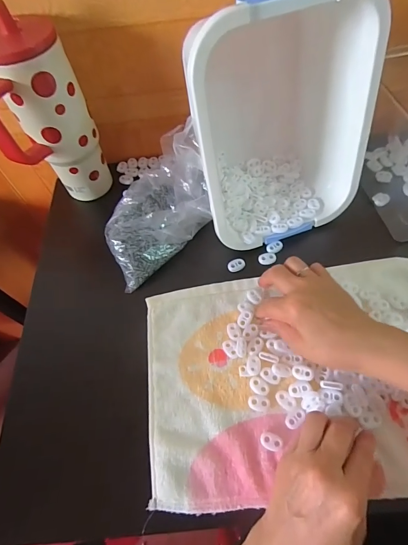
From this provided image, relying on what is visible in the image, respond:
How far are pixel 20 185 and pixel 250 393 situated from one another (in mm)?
546

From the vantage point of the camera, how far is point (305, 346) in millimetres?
300

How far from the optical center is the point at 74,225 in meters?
0.510

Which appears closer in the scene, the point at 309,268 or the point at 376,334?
the point at 376,334

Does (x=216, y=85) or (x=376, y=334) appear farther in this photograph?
(x=216, y=85)

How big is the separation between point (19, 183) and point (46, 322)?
307 millimetres

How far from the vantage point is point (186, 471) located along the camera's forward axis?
1.027 ft

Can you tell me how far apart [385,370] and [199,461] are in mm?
193

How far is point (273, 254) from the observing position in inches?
16.83

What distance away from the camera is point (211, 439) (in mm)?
326

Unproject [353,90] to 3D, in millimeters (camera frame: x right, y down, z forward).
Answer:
(161, -196, 349)

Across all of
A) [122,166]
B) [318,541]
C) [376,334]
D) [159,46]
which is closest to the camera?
[318,541]

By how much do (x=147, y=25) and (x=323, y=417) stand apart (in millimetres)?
476

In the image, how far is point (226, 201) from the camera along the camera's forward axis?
44.0 cm

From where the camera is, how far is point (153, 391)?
13.99 inches

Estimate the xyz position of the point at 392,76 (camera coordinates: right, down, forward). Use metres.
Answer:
(0.346, -0.357, 0.591)

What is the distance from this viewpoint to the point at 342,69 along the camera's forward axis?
350 millimetres

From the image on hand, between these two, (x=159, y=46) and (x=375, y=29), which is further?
(x=159, y=46)

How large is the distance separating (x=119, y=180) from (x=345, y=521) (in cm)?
50.2

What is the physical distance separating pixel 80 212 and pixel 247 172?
0.266m

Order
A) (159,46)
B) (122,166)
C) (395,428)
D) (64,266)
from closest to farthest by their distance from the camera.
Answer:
(395,428), (159,46), (64,266), (122,166)

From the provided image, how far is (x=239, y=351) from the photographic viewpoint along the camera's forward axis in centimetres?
36.2

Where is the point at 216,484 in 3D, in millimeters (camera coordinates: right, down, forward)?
(12, 201, 308)
